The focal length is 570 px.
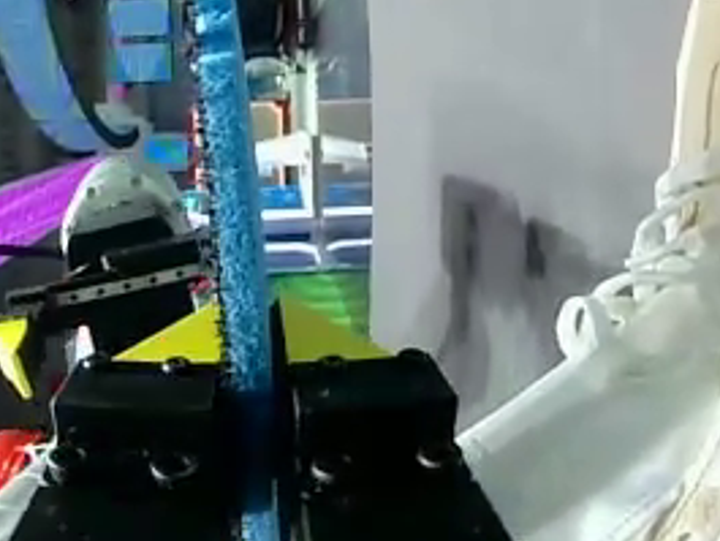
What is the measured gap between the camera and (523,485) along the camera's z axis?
0.461 ft

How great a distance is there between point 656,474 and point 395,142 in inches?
29.01

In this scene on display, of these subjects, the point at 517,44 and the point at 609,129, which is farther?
the point at 517,44

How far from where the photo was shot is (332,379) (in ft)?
0.285

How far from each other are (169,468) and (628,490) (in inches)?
4.24

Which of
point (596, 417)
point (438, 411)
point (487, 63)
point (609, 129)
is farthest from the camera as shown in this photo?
point (487, 63)

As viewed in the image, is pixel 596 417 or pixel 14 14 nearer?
pixel 596 417

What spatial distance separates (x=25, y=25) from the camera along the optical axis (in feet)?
17.989

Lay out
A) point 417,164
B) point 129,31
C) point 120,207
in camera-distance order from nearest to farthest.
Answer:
point 120,207, point 417,164, point 129,31

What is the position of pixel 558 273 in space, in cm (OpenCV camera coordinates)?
(13.9, 0.9, 39.0)

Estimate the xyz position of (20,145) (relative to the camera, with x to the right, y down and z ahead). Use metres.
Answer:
(-4.587, -1.492, 6.710)

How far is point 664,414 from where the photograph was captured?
13.0 centimetres

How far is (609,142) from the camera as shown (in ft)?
1.017

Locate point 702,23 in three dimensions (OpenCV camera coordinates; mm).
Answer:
(113, -66, 148)

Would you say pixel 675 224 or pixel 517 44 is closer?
pixel 675 224

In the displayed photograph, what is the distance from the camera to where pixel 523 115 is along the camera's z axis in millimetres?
419

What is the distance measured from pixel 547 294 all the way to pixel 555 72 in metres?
0.157

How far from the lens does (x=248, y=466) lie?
93 millimetres

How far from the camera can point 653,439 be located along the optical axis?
12.8 centimetres

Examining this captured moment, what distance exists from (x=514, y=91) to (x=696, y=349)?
33.5cm

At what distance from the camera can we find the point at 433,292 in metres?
0.691

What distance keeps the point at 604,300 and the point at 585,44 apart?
0.698 feet

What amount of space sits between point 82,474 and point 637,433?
0.122 metres
